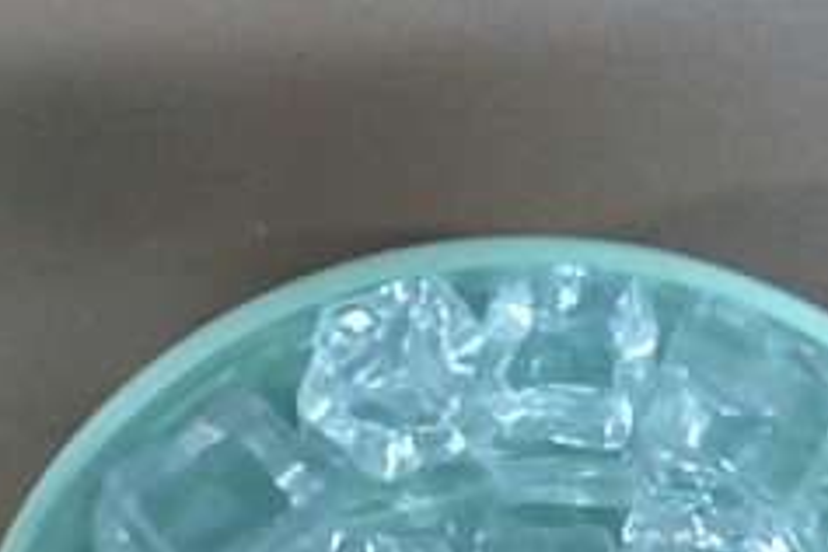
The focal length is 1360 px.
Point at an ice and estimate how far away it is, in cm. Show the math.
Position in the image: (396, 351)
Edge pixels: (308, 365), (464, 386)
Apparent size = sqrt((464 - 308)^2 + (386 - 365)^2) = 157 px
True size ≈ 1.9 cm
Depth = focal length * true size / apparent size = 1360 * 1.9 / 157 = 16.5 cm
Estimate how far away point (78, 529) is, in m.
0.16
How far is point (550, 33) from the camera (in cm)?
19.4
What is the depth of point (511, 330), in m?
0.16
